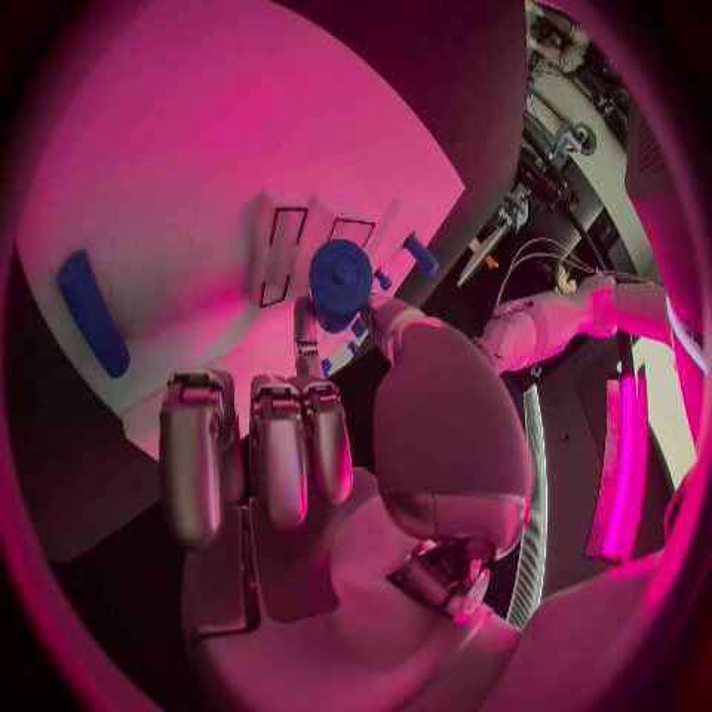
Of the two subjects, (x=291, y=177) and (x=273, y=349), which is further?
(x=273, y=349)

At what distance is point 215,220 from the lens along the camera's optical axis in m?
0.069

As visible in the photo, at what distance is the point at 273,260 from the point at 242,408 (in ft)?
0.586

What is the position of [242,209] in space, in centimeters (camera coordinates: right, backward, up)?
(-5.1, -7.5, 5.5)

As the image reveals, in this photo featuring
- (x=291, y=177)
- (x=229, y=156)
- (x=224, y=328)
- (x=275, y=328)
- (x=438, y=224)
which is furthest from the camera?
(x=438, y=224)

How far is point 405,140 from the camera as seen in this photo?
104 millimetres

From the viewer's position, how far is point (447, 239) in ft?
1.140

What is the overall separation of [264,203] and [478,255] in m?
1.748

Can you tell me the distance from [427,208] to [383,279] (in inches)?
3.49

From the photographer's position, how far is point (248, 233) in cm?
8.7

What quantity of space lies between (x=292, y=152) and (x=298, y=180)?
14mm

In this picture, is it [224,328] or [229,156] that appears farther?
[224,328]

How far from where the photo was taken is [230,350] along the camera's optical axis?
0.450ft

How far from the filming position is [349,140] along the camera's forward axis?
8.3 cm

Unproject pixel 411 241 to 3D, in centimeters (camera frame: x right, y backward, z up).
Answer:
(6.7, -19.8, 10.1)

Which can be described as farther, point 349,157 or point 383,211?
point 383,211

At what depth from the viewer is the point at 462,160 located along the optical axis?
0.555 ft

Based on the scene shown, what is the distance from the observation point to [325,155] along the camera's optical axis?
83 millimetres

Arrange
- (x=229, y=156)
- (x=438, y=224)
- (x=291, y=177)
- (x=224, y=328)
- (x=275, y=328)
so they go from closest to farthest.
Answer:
(x=229, y=156) → (x=291, y=177) → (x=224, y=328) → (x=275, y=328) → (x=438, y=224)

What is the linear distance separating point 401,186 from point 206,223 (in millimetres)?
142

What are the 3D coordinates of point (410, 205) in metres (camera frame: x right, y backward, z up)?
(0.057, -0.166, 0.116)

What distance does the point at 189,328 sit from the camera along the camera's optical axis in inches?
3.71

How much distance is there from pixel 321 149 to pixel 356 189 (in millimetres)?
40
